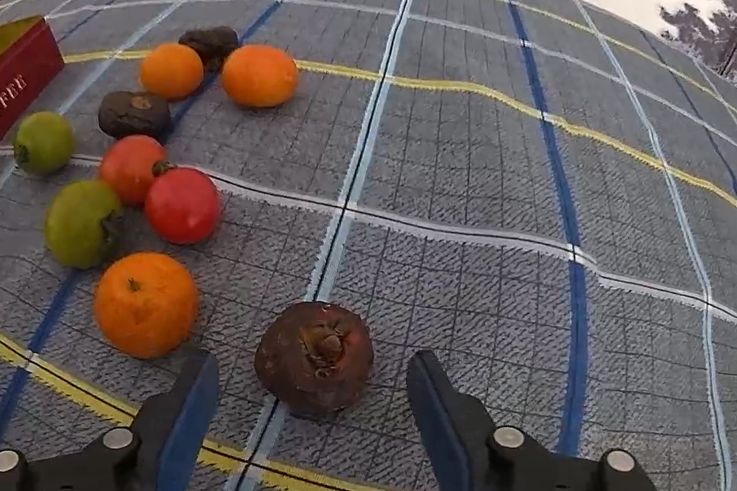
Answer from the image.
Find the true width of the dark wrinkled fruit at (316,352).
It's about 0.035 m across.
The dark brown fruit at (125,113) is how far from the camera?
Depth: 0.178 m.
